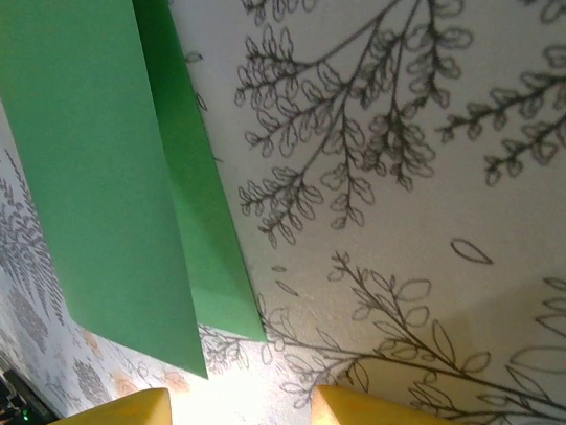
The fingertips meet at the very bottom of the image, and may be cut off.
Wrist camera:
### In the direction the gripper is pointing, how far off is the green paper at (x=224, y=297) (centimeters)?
~1.9 centimeters

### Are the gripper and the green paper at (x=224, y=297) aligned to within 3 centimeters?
yes

